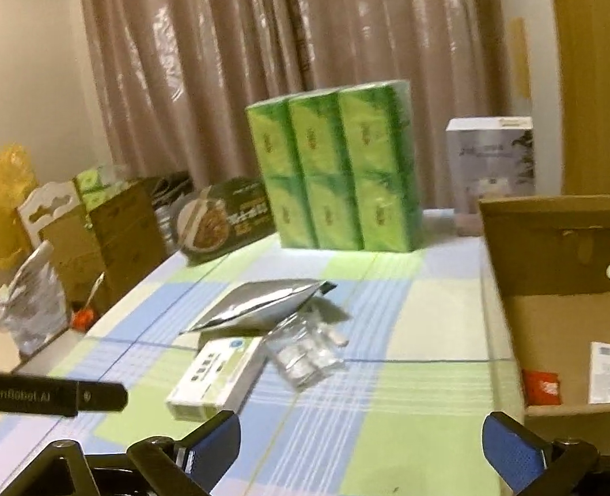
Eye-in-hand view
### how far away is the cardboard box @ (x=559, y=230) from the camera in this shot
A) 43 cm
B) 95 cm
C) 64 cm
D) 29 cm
A

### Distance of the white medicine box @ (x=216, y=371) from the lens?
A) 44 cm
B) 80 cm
A

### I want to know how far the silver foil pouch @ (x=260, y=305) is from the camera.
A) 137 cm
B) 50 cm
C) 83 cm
B

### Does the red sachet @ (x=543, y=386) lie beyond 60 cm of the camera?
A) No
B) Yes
A

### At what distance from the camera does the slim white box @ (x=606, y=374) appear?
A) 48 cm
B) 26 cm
B

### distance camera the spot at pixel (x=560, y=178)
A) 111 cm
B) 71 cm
B

